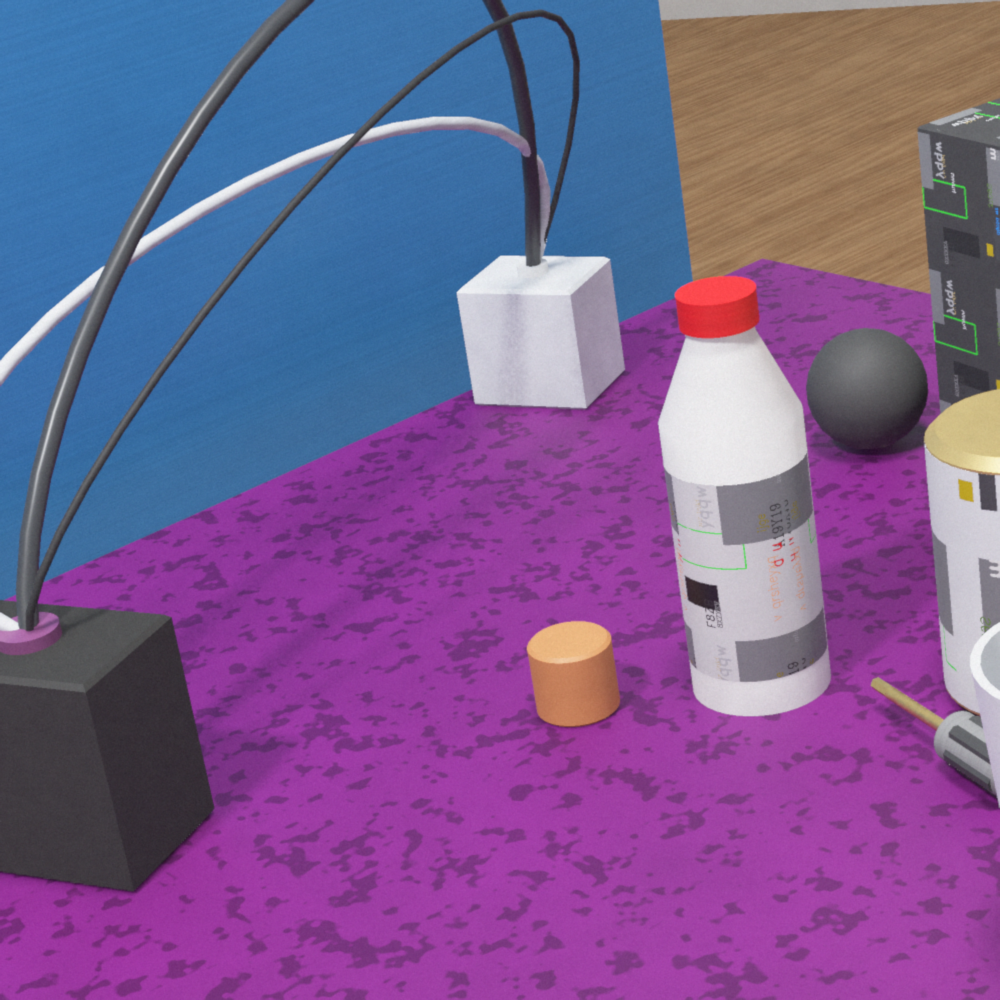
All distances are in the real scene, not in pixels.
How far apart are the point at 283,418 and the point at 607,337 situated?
0.603 feet

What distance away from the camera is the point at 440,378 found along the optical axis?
1405mm

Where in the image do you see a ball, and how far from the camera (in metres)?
(867, 388), 1.141 metres

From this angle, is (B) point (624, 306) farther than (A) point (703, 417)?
Yes

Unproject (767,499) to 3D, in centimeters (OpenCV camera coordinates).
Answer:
(9.9, 0.0, 92.6)

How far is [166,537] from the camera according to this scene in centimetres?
120.3

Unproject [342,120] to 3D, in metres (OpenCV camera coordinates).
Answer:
(-0.083, -0.201, 1.321)

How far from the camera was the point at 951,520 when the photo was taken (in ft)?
2.964

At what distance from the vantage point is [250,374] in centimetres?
131.9

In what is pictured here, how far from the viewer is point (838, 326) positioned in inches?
52.27

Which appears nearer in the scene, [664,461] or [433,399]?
[664,461]

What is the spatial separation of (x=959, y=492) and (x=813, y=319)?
45.8cm

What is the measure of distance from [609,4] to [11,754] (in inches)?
26.93

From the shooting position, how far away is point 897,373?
1144 millimetres

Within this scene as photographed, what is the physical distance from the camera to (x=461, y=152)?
1.378 meters

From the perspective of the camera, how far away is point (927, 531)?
1087 millimetres

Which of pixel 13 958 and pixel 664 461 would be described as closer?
pixel 13 958

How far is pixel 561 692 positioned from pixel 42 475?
0.216 m

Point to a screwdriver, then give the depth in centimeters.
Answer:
(951, 737), 89.3 centimeters
